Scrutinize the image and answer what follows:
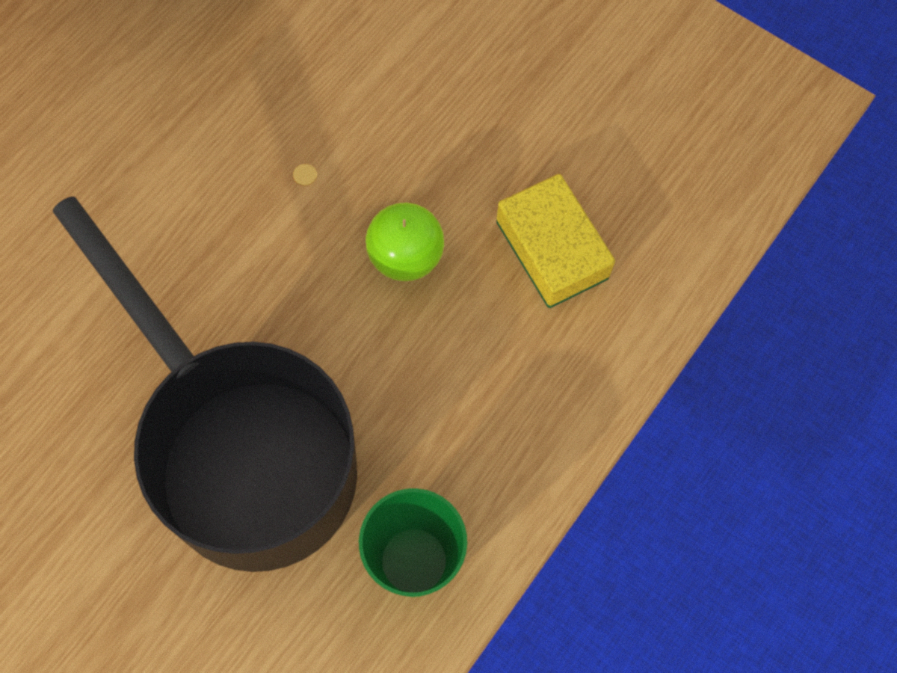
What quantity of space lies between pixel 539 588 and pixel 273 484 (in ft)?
2.72

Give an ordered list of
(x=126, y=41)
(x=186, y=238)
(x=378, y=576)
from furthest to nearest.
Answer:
(x=126, y=41) > (x=186, y=238) > (x=378, y=576)

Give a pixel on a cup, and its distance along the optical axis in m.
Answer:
(412,542), 0.977 m

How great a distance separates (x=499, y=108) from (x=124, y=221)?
36.9 cm

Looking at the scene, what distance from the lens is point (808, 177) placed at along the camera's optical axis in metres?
1.11

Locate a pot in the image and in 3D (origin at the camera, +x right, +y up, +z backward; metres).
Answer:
[232, 434], at (-0.185, -0.084, -1.007)

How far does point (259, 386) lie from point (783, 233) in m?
1.19

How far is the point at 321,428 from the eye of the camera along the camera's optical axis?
1011 mm

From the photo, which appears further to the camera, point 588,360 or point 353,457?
point 588,360

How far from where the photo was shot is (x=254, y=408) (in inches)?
40.00

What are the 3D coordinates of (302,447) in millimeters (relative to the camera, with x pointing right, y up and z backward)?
(-125, -95, -1004)

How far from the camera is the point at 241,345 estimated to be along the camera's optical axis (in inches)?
37.01

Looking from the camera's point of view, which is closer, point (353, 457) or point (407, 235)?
point (353, 457)

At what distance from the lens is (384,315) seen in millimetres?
1054

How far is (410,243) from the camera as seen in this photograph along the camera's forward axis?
101.2 cm

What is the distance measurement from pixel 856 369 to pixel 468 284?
1.02 m

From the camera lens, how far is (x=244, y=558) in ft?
2.97

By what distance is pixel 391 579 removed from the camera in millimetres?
966

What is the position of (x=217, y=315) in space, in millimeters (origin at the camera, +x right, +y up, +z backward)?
(-206, 19, -1051)
